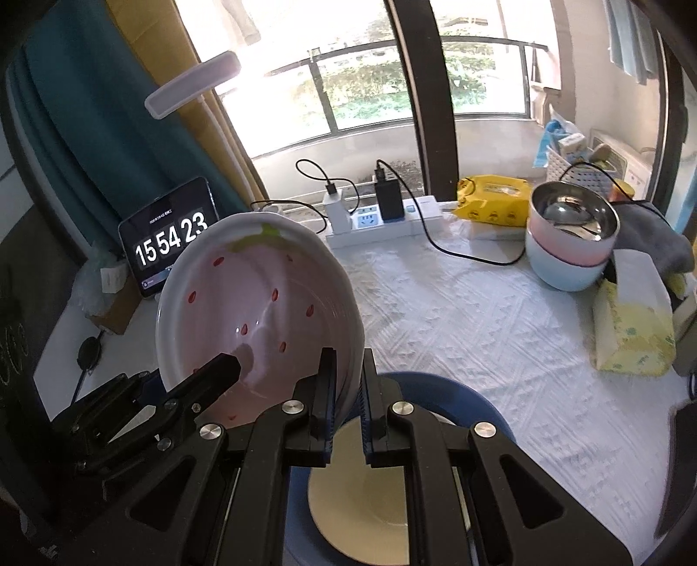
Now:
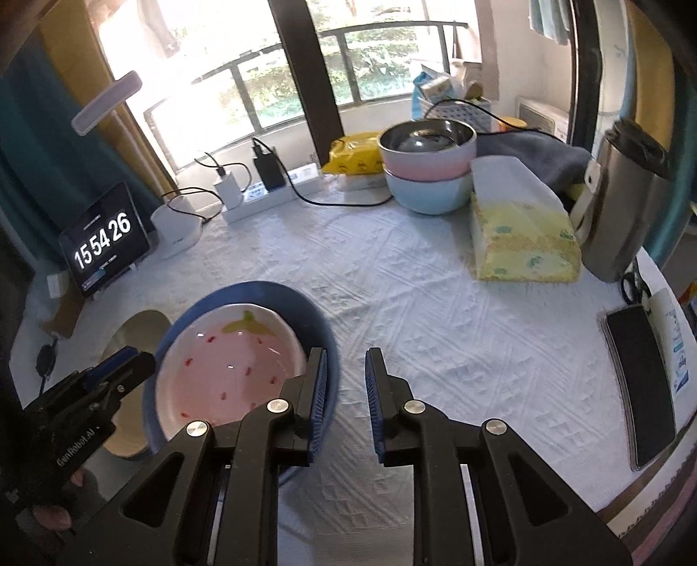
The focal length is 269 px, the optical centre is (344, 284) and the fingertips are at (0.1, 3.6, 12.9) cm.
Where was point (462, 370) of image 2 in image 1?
[575, 457]
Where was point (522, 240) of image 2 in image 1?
[641, 341]
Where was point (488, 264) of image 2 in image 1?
[611, 360]
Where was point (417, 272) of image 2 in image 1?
[548, 354]
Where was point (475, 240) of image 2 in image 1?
[600, 329]
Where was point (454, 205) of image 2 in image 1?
[585, 287]
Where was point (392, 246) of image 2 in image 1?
[526, 320]
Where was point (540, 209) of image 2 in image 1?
[657, 312]
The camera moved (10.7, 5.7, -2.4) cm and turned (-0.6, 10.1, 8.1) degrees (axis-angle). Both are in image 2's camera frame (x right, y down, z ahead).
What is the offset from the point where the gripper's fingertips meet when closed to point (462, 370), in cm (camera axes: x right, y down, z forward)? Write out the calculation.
Same point in image 1: (575, 457)
Lens distortion: too large to triangulate
Depth by eye ~ 20.0 cm
Right of the camera ~ 9.8 cm
Down from the camera ~ 7.1 cm
Offset = (right, down, depth) - fingertips = (9.8, 7.1, 20.0) - (0.1, 3.6, 12.9) = (9.7, 3.5, 7.1) cm
Between the fingers? no
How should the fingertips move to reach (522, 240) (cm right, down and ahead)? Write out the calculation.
Same point in image 1: (641, 341)
Lens distortion: too large to triangulate
Depth by eye ~ 20.9 cm
Right of the camera ~ 16.7 cm
Down from the camera ~ -4.2 cm
Offset = (right, down, depth) - fingertips = (16.7, -4.2, 20.9) - (0.1, 3.6, 12.9) = (16.6, -7.8, 8.0) cm
Between the fingers? no
